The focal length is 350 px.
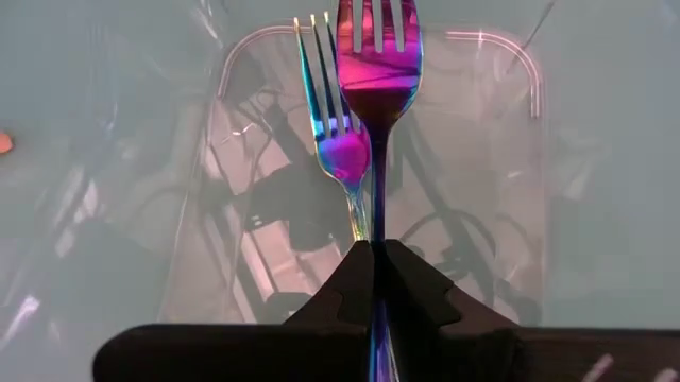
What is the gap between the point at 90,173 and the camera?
157 millimetres

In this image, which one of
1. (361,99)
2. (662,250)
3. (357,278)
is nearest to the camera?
(357,278)

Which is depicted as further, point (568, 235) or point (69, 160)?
point (69, 160)

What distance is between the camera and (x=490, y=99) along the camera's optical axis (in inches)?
5.55

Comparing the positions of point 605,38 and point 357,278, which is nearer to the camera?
point 357,278

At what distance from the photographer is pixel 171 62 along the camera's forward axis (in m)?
0.165

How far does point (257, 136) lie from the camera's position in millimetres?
150

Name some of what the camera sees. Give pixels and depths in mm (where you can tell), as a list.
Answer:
- clear tray (499, 191)
- iridescent fork (379, 74): 97 mm

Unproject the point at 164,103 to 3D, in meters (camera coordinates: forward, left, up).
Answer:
(0.160, 0.084, 0.043)

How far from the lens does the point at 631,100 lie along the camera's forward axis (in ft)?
0.440

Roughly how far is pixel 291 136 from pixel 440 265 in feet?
0.263

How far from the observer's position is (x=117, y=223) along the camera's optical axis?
0.150 m

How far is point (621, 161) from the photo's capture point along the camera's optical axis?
0.130 meters

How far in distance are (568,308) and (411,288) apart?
3.27 inches

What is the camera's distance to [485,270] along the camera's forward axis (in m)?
0.126

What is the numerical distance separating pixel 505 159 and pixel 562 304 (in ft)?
0.184

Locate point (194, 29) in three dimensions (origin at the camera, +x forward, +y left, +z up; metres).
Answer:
(0.168, 0.073, 0.082)

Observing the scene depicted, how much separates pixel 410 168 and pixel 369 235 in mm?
32
